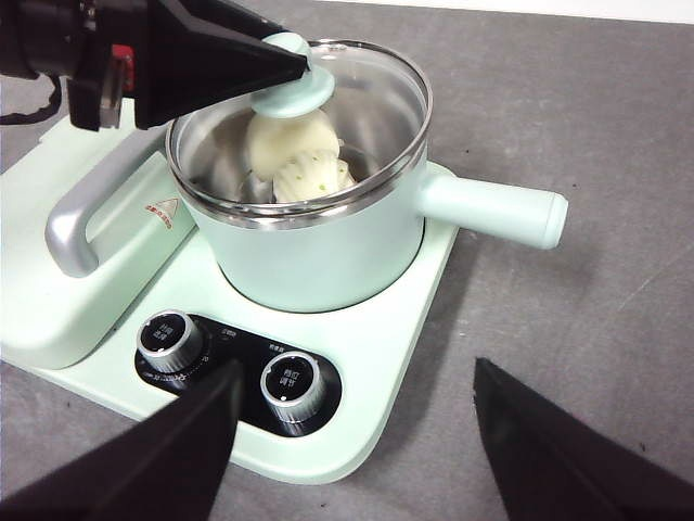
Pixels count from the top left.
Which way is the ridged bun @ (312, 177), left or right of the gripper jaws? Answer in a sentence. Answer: I'd say left.
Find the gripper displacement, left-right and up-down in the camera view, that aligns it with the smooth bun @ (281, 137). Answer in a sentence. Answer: 4.9cm to the left and 3.0cm up should do it.
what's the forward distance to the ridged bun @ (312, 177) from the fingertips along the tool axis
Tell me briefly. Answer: Looks like 19.0cm.
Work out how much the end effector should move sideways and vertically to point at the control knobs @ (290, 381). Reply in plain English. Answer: 3.6cm to the left and 8.4cm down to line up with the control knobs @ (290, 381).
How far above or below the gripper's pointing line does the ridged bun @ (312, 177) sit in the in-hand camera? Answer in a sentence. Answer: That's 1.1cm up, gripper frame.
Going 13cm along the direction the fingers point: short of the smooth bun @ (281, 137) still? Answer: Yes
